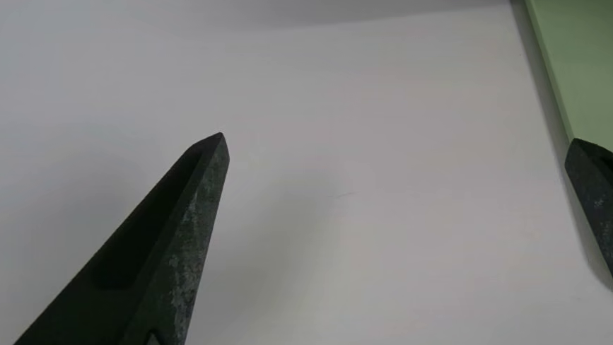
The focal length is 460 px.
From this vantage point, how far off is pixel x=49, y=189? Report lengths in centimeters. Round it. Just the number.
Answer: 31
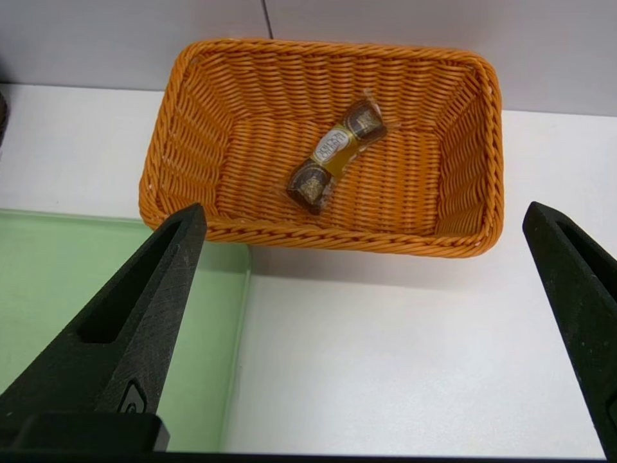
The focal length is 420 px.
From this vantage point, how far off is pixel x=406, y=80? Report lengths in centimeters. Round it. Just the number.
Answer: 39
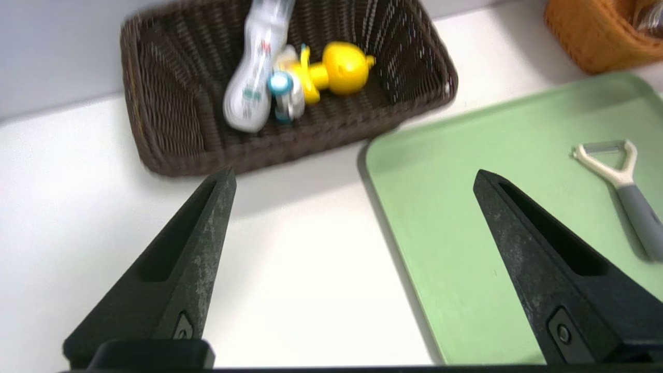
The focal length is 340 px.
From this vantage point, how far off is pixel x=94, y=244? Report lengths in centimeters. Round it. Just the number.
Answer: 35
